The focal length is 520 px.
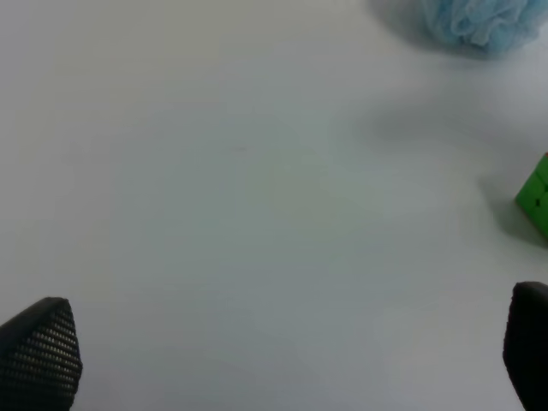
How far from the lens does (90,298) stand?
38.2 centimetres

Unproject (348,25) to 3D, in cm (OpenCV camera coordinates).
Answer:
(7.6, -19.1, 55.4)

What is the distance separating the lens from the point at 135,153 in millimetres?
454

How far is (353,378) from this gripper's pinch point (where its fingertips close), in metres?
0.26

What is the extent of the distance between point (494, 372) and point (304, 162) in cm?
21.8

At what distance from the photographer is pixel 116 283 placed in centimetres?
38.8

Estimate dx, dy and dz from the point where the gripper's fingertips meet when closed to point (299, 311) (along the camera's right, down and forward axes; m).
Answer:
(0.013, 0.048, 0.260)

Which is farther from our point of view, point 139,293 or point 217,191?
point 217,191

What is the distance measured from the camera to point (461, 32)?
500 mm

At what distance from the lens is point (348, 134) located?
47.3 centimetres

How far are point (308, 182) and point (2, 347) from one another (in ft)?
1.18

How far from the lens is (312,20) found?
1.825 feet

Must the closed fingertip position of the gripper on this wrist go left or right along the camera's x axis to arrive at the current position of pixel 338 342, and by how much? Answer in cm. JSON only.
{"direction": "right", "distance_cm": 4.0}

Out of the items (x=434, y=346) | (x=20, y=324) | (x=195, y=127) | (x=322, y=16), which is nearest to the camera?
(x=20, y=324)

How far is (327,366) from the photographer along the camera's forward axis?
14.16 inches

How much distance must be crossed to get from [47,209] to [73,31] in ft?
0.70

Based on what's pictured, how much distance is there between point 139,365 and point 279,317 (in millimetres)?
101

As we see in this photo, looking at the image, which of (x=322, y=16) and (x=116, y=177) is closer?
(x=116, y=177)

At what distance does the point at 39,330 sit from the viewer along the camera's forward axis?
102 mm

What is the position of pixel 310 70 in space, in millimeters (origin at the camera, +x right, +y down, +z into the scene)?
(33, -134, 516)

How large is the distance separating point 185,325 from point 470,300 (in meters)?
0.21

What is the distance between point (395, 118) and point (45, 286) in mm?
327

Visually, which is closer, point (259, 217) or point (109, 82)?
point (259, 217)

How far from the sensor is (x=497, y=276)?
40.0 centimetres

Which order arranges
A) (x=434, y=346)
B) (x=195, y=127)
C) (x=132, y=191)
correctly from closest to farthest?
(x=434, y=346), (x=132, y=191), (x=195, y=127)

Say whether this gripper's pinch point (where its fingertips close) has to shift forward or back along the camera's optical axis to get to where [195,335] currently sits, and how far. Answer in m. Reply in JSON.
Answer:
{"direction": "forward", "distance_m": 0.249}

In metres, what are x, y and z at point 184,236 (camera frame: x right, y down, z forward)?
(-0.072, 0.024, 0.411)
